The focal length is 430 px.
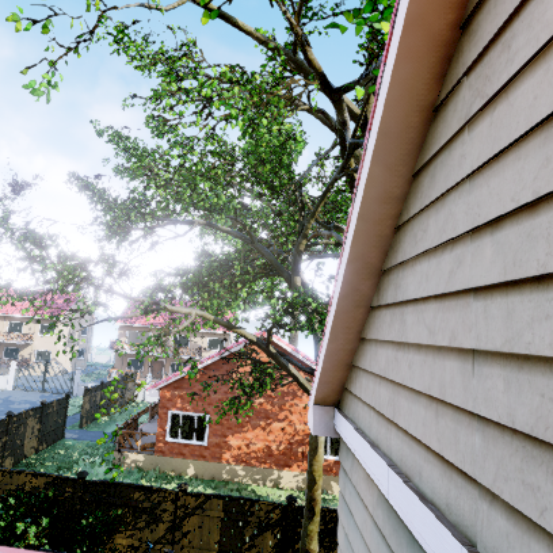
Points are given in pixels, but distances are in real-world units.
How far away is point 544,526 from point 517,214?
3.22 feet

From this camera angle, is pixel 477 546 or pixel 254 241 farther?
pixel 254 241

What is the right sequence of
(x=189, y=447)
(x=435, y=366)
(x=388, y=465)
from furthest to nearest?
(x=189, y=447) > (x=388, y=465) > (x=435, y=366)

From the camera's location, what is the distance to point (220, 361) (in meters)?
21.5

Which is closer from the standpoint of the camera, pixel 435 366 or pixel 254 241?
pixel 435 366

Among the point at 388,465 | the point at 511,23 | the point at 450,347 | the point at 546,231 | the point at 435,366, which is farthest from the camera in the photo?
the point at 388,465

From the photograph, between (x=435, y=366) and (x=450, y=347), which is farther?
(x=435, y=366)

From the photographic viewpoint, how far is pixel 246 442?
69.5 ft

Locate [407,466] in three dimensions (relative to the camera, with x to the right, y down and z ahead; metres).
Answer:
(0.71, 1.07, 2.70)

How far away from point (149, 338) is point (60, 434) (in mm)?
20410

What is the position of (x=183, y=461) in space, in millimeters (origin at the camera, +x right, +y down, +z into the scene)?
(-4569, 8703, 20943)

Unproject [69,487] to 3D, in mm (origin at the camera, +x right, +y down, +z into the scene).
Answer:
(-6191, 6207, 12629)

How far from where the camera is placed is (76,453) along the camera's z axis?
21943 millimetres

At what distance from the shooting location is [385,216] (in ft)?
9.89

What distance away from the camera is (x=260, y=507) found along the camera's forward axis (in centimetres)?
1285

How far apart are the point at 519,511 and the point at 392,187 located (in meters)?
1.81

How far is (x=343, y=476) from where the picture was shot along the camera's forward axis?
457 centimetres

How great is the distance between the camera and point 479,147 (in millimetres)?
1939

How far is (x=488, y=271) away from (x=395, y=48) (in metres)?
1.25

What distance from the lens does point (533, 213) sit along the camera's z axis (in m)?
1.58

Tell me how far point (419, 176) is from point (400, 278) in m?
0.66

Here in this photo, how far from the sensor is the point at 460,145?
214cm

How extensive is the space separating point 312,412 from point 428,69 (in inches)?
145
